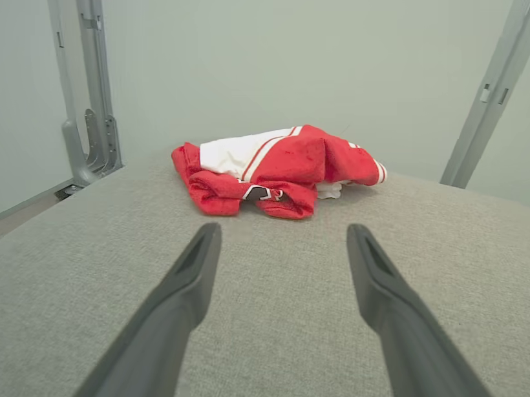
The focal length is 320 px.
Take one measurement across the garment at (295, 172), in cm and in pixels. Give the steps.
Physical size ≈ 22.0 cm
Opposite edges: (187, 189), (376, 161)
Size in the image = √((376 - 187)² + (189 - 161)²) = 191 px
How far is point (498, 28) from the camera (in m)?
0.594
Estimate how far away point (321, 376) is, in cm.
19.6
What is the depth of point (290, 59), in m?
0.697
